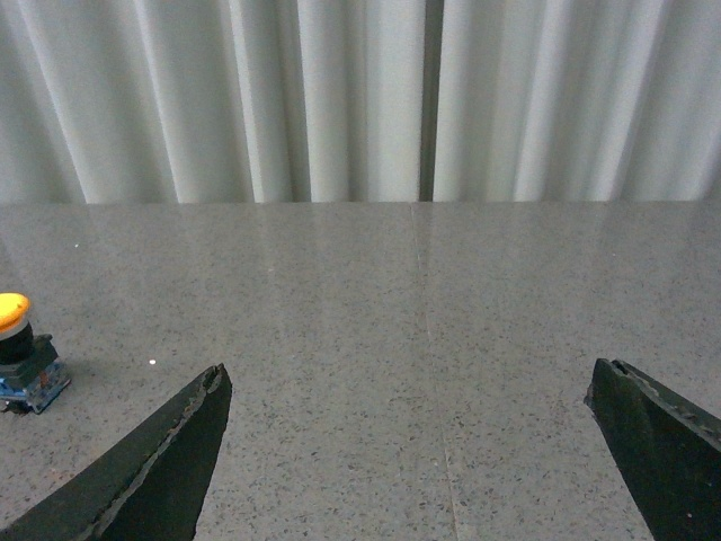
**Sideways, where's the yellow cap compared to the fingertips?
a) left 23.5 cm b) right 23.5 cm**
a

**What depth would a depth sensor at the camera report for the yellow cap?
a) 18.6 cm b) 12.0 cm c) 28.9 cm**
c

